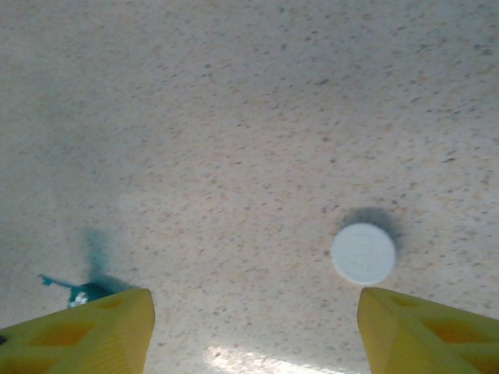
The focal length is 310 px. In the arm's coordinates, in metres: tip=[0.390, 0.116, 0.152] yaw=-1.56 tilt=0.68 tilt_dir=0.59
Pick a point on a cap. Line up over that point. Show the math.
Cap: at (362, 251)
Spot straight below the gripper: (330, 255)
Offset right in the image ≈ 0.021 m
Offset up in the image ≈ 0.004 m
Image right, in the arm's axes = (cos(yaw), sin(yaw)) = (cos(-1.56), sin(-1.56)) = (0.011, -1.000)
Image up, in the arm's axes = (-sin(yaw), cos(yaw)) = (1.000, 0.011)
Move = offset right · image right + offset up · image up = 0.021 · (0.011, -1.000) + 0.004 · (1.000, 0.011) = (0.004, -0.021) m
New position = tip + move = (0.390, 0.116) + (0.004, -0.021) = (0.394, 0.095) m
Length of the move = √(0.004² + (-0.021)²) = 0.021 m
Lined up already (within 0.02 m)? 0.021 ≥ 0.02, so no
